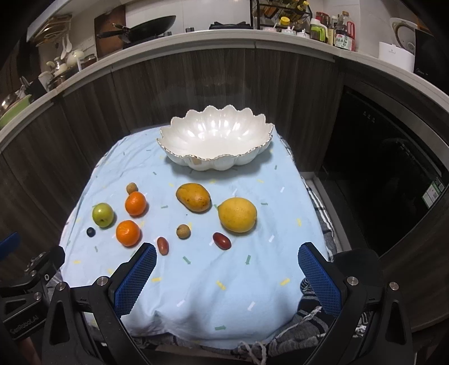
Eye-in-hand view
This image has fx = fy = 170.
Operator: Suppose this picture is shown in a mirrored, selfie-style preview. Does the orange at column 126, row 232 appear on the left or right side of the lemon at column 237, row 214?
Robot: right
Operator: Is the x-value of the orange at column 126, row 232 larger than that of the lemon in the image?
Robot: no
